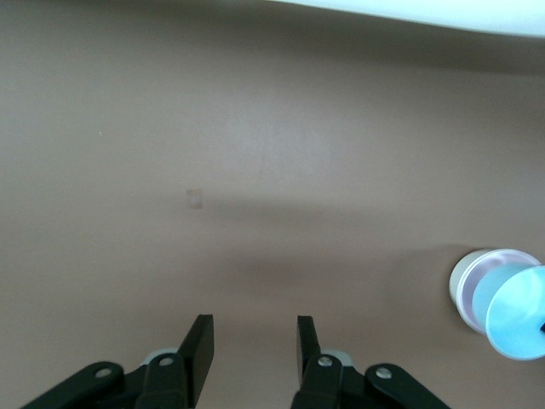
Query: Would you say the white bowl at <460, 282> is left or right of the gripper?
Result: Right!
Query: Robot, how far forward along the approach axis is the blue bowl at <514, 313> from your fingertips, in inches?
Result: Estimated 8.6 in.
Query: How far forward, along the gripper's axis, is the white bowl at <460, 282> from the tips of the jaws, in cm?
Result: Approx. 27.8 cm.
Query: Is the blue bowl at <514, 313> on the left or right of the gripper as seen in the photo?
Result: right
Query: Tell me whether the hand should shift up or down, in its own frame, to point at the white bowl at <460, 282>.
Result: Go down.
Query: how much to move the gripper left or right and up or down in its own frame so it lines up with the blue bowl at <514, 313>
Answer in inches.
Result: Go 11.6 in right and 3.2 in down.
